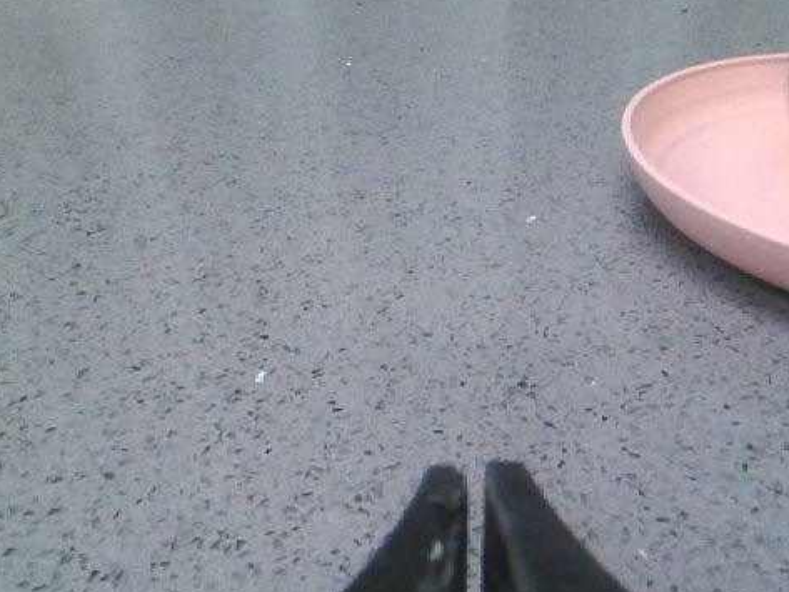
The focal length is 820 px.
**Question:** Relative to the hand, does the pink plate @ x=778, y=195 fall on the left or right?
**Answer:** right

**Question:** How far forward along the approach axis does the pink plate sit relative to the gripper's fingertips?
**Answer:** 211 mm

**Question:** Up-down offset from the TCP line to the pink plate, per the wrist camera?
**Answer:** 9 mm up

